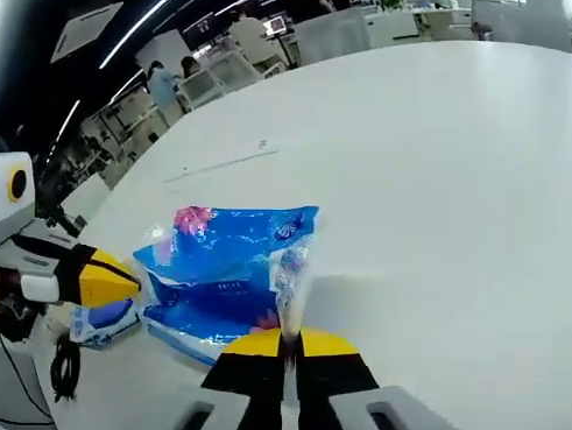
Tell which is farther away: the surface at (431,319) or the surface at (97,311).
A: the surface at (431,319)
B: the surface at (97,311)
B
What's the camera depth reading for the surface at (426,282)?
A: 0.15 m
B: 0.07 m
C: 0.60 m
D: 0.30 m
A
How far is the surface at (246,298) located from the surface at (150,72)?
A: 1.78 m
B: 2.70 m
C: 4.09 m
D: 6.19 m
C
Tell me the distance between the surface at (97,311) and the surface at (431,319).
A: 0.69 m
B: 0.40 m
B
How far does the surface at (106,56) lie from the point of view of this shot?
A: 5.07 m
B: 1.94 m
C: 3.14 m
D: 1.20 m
C
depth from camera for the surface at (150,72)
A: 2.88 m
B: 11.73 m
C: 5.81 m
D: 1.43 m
A
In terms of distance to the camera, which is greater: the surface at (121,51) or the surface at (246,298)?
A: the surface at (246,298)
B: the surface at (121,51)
B
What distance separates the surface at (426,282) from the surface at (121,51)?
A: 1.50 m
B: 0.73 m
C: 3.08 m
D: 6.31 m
D
